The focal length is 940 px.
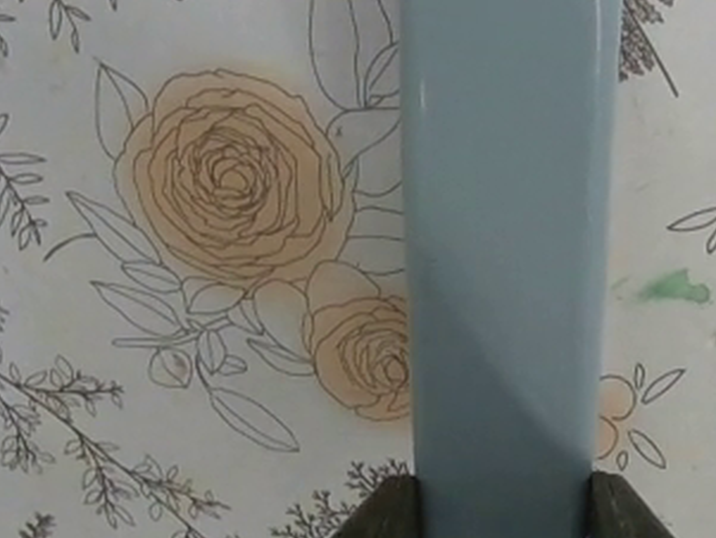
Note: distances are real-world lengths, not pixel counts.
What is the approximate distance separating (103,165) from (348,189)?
44 mm

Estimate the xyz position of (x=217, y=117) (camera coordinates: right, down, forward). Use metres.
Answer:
(-0.023, -0.025, 0.169)

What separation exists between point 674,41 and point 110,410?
0.424 ft

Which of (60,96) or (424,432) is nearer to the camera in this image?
(424,432)

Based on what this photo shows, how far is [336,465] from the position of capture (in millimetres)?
191

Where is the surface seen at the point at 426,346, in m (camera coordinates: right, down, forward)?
(0.010, 0.011, 0.129)

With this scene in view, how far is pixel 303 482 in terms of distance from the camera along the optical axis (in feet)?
0.638

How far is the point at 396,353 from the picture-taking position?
17.8 cm

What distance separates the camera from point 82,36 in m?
0.169

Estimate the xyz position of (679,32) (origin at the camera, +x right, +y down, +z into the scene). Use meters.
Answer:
(0.051, -0.038, 0.146)

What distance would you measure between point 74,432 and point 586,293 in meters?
0.122

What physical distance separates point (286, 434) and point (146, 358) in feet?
0.101

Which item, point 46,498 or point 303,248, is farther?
point 46,498

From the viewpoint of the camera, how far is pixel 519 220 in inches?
4.75

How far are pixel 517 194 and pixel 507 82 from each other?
1.4 centimetres

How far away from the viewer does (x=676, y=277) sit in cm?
16.1

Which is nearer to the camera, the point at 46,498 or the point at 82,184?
the point at 82,184

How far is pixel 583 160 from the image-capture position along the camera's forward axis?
117mm

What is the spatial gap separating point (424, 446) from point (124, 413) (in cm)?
8.4

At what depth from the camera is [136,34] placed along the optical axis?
0.545 feet

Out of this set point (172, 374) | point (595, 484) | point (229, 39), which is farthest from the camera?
point (172, 374)

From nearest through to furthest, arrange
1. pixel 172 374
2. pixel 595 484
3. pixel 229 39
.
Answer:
pixel 595 484, pixel 229 39, pixel 172 374

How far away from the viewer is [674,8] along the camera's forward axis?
14.5cm
